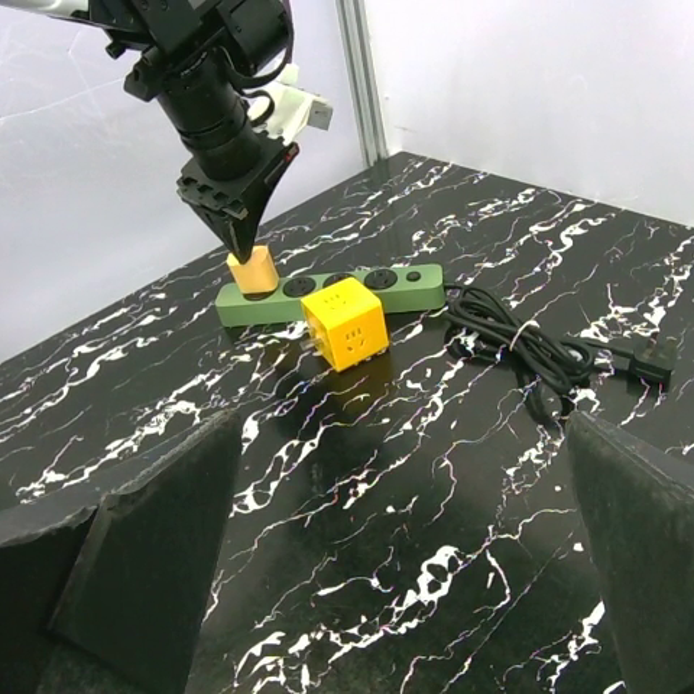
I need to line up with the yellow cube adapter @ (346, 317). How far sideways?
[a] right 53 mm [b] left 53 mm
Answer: [b] left 53 mm
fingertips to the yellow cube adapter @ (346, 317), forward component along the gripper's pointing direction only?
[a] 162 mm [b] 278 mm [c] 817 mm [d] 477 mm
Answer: [b] 278 mm
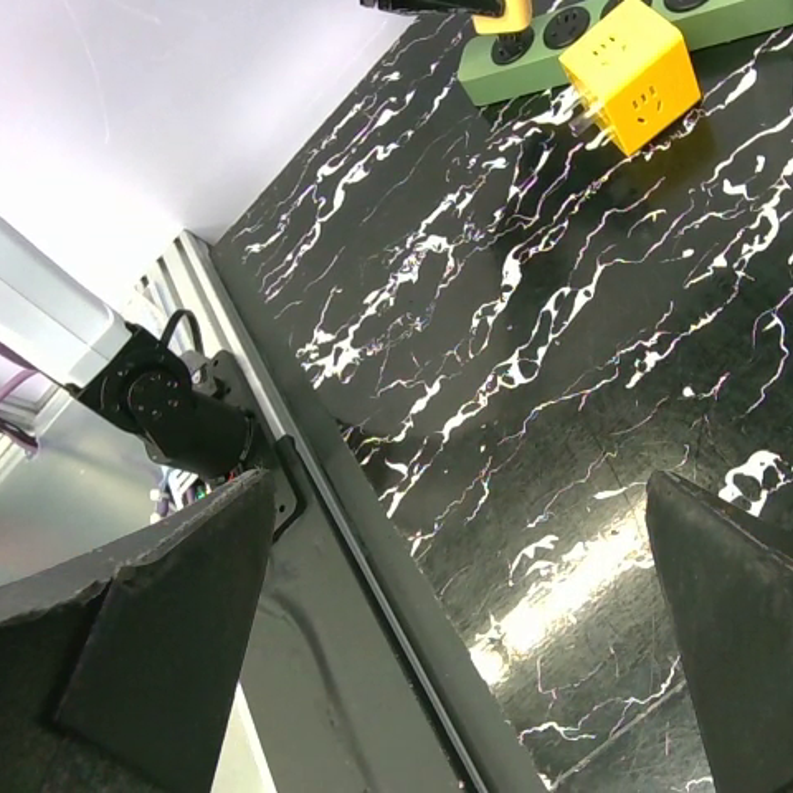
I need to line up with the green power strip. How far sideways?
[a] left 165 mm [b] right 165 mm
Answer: [b] right 165 mm
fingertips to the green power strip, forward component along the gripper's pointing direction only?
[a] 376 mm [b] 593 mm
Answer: [a] 376 mm
